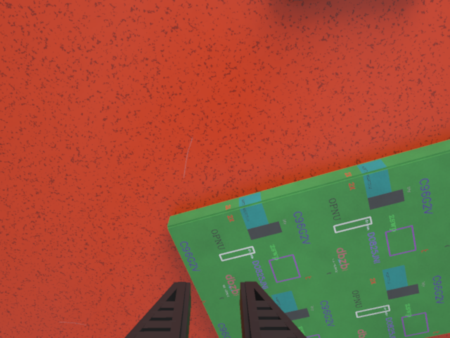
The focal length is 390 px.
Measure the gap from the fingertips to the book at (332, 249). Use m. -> 0.10m
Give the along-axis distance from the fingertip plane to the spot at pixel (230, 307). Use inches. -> 3in
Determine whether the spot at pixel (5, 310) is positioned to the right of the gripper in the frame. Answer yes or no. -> No
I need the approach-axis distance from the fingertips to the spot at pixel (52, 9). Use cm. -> 9cm
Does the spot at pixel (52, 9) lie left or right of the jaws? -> Left
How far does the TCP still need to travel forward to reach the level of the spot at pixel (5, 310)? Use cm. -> 9cm
